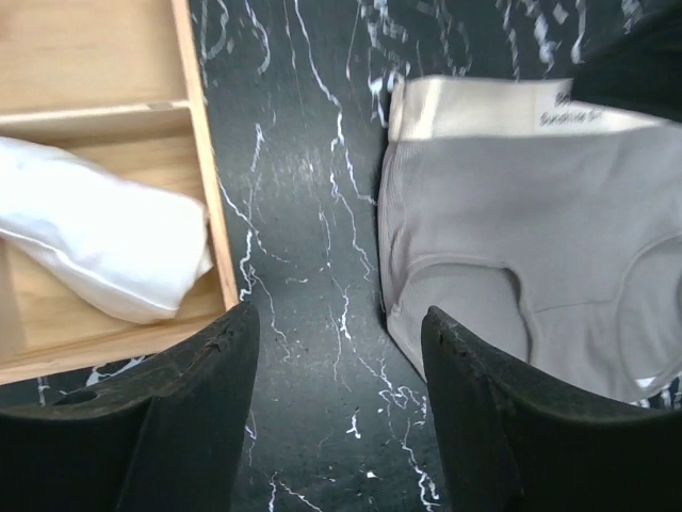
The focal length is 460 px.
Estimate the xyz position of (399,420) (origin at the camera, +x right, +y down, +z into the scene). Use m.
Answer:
(0.038, 0.108, 0.301)

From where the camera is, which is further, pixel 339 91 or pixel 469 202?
pixel 469 202

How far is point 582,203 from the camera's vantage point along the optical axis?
32.7cm

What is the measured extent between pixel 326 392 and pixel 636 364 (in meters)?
0.242

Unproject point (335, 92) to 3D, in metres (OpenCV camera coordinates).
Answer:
(-0.004, -0.100, 0.281)

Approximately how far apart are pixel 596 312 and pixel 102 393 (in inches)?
13.55

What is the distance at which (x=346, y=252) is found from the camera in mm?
288

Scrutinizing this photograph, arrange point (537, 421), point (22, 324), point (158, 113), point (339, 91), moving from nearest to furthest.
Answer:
point (537, 421)
point (158, 113)
point (22, 324)
point (339, 91)

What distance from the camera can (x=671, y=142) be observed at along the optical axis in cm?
34.4

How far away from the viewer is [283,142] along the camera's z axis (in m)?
0.276

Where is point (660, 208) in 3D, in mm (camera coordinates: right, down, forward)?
(243, -36, 345)

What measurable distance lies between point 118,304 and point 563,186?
29.3 centimetres

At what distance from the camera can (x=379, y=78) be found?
288 millimetres

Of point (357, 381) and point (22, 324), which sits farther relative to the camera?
point (357, 381)

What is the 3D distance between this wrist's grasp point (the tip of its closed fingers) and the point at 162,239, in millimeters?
115

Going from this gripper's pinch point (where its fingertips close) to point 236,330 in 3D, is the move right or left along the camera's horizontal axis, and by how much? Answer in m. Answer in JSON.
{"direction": "left", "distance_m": 0.026}

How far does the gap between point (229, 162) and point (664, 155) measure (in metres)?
0.319

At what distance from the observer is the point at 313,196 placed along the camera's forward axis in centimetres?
28.1

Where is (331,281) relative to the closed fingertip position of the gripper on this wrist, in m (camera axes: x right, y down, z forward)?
(-0.005, -0.004, 0.137)

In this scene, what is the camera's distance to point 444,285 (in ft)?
0.998

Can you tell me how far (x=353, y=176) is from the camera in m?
0.286

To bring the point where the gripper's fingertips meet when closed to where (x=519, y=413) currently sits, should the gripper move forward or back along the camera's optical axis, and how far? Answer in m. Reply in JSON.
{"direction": "back", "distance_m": 0.083}

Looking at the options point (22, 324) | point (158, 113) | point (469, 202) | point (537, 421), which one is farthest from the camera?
point (469, 202)

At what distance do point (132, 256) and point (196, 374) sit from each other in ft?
0.485

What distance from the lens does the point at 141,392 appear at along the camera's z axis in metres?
0.078

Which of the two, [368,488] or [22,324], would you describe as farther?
[368,488]

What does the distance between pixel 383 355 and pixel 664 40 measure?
0.214 m
